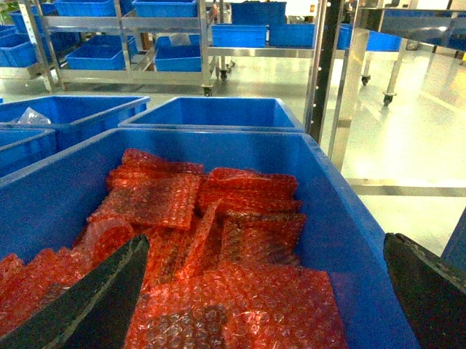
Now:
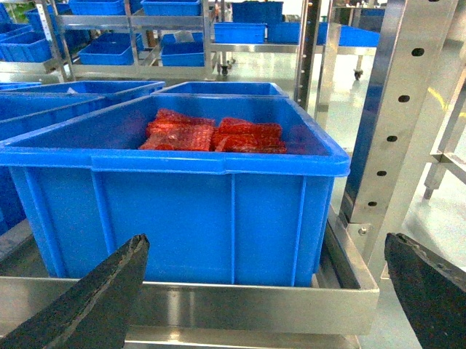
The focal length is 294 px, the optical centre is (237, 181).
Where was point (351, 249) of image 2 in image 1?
out of view
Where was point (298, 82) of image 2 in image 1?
[311, 102]
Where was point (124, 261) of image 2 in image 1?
on the gripper
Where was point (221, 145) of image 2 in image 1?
[210, 213]
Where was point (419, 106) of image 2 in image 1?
out of view
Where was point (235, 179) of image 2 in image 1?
out of view
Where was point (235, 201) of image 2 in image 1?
out of view
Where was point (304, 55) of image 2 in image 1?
[320, 69]
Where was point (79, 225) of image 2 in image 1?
out of view
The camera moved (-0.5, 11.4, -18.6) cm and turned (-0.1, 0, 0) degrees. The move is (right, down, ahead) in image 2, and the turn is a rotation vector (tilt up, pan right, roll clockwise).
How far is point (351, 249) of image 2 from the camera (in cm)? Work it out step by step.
Match in image 1: out of view, so can't triangulate
Estimated depth ≈ 38.1 cm
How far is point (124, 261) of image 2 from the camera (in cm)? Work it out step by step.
Match in image 1: it moves with the camera, so can't triangulate
Estimated depth ≈ 8.3 cm
